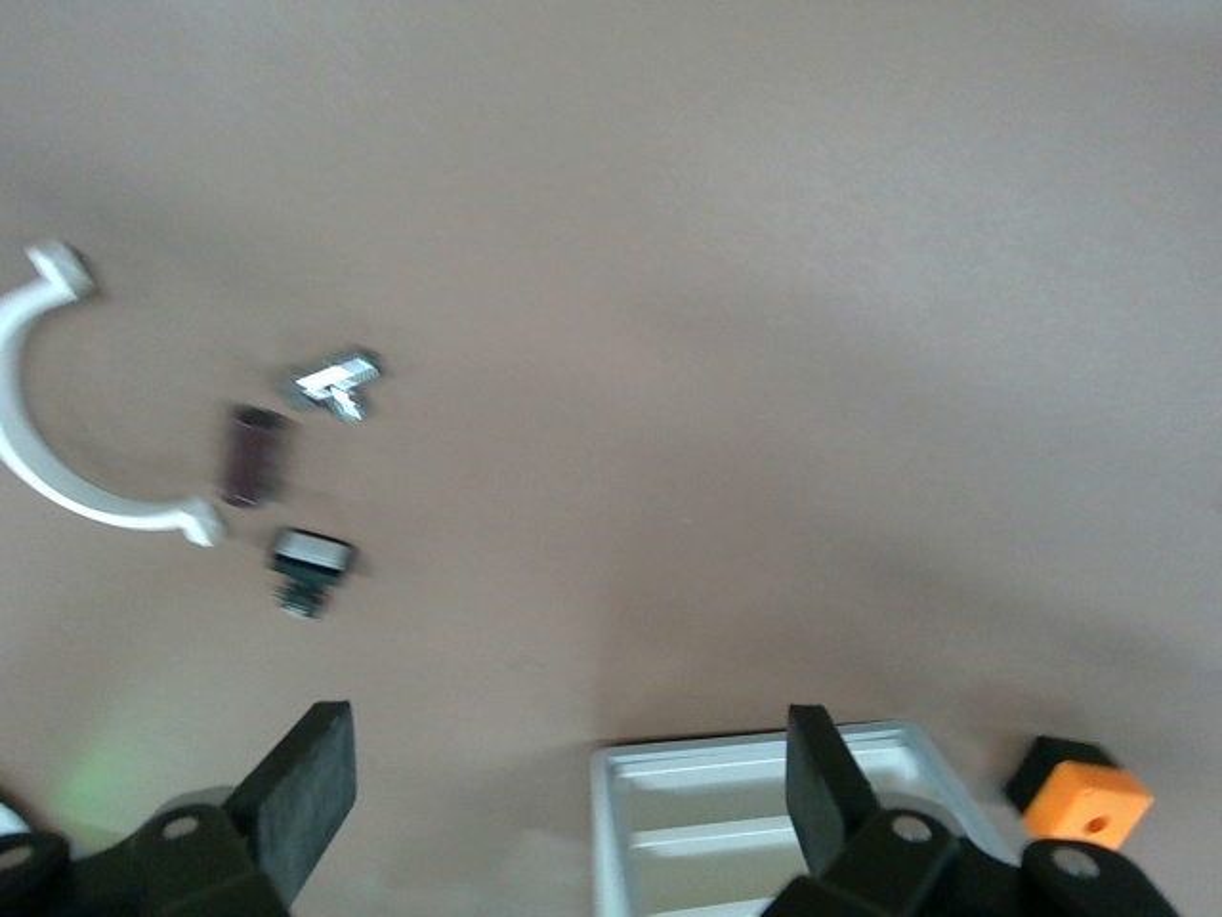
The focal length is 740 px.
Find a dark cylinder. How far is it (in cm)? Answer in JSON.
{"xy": [251, 453], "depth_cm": 47.5}
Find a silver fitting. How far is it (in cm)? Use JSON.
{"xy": [338, 379], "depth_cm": 46.5}
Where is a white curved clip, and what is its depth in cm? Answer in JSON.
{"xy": [92, 499], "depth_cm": 48.7}
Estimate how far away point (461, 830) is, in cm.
65.3
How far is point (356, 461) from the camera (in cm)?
50.6
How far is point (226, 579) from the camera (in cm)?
53.2
